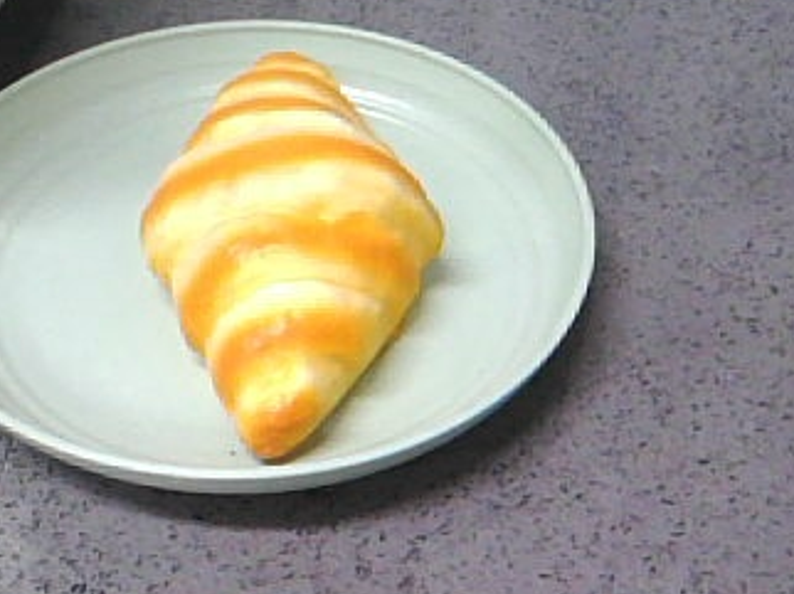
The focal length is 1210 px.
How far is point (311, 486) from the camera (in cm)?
31.7
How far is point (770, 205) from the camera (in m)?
0.40
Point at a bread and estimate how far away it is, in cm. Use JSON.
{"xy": [292, 237], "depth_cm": 31.6}
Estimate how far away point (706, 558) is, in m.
0.30
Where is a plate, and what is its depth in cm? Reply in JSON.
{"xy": [28, 294], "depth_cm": 35.5}
